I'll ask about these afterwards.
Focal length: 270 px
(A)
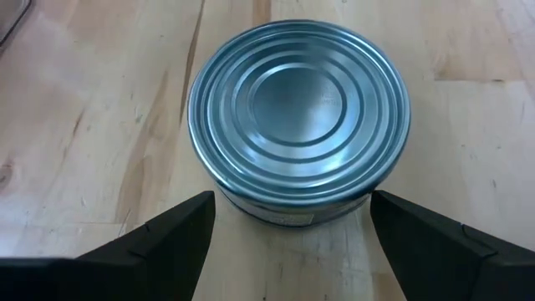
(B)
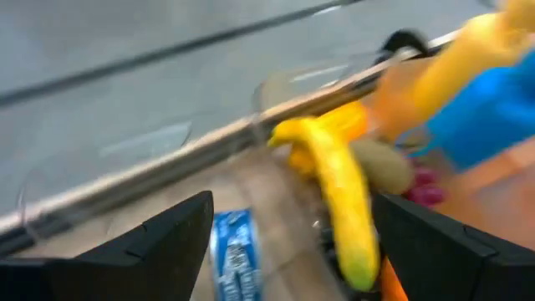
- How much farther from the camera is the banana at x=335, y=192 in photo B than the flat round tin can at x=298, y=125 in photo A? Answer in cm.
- 11.9 cm
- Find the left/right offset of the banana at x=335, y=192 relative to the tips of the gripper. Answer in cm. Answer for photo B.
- right by 4.1 cm
